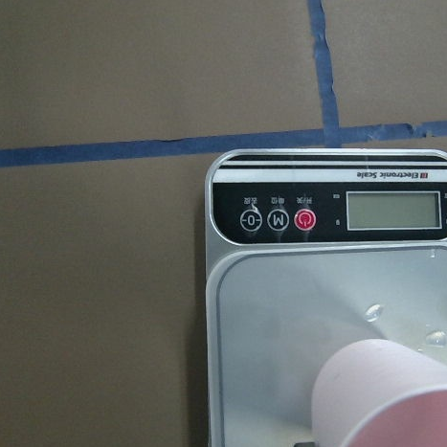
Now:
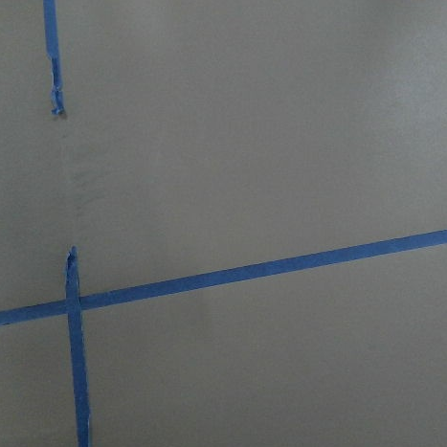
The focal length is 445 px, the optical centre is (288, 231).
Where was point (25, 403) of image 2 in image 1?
out of view
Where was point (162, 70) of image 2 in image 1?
out of view
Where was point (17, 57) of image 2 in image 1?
out of view
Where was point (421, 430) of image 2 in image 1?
[32, 390]
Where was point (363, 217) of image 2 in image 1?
[3, 113]
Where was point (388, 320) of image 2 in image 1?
[13, 251]
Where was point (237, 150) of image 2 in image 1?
out of view
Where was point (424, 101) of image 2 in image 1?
out of view
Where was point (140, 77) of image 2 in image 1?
out of view
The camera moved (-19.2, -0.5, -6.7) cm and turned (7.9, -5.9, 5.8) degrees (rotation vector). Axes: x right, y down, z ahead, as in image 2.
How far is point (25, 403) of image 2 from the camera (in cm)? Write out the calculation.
In image 1: out of view, so can't triangulate
Depth ~ 30.3 cm
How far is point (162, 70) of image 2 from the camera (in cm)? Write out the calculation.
In image 1: out of view, so can't triangulate
Depth ~ 35.9 cm
